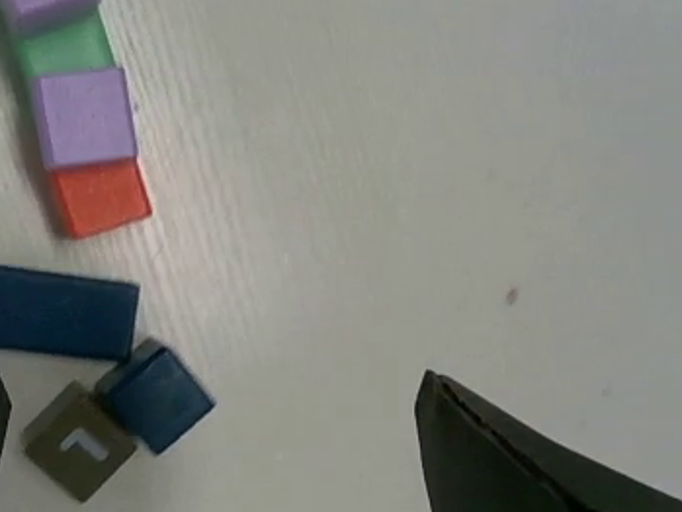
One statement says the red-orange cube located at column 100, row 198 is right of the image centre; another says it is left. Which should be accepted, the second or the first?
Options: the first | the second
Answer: the second
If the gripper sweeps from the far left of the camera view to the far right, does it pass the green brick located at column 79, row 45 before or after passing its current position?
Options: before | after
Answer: before
